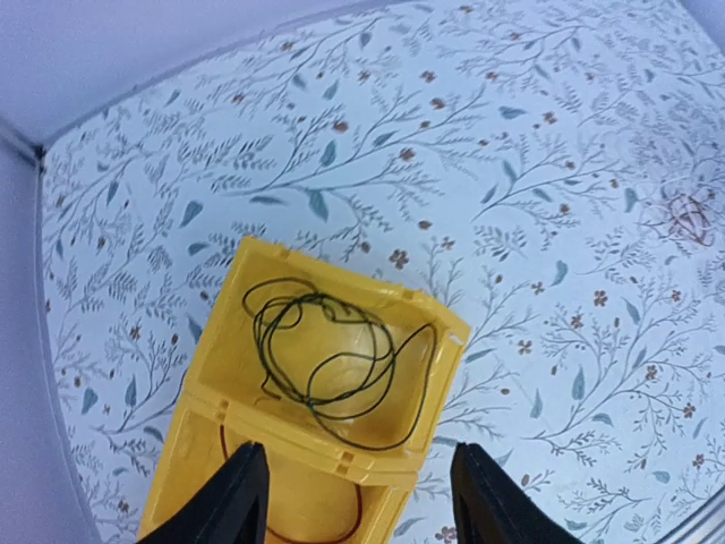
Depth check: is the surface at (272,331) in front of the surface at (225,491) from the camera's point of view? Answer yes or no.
No.
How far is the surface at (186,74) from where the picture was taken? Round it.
41 centimeters.
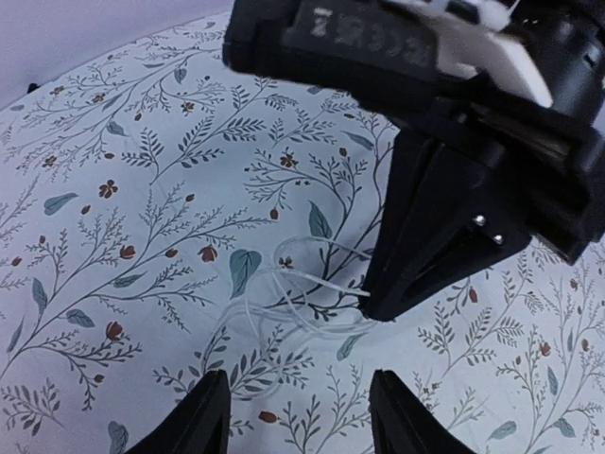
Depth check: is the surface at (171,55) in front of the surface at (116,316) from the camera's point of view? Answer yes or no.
No.
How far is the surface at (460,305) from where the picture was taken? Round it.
20 centimeters.
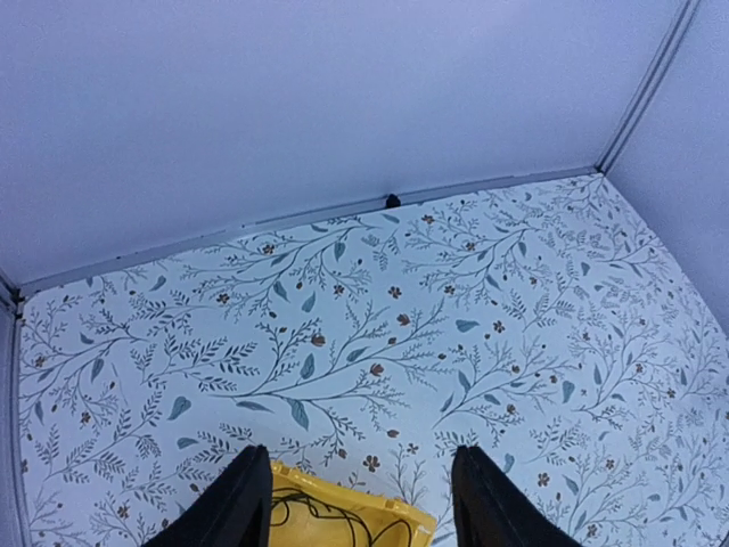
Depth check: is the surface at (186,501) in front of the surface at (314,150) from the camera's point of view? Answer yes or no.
Yes.
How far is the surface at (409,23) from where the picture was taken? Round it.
38 centimeters.
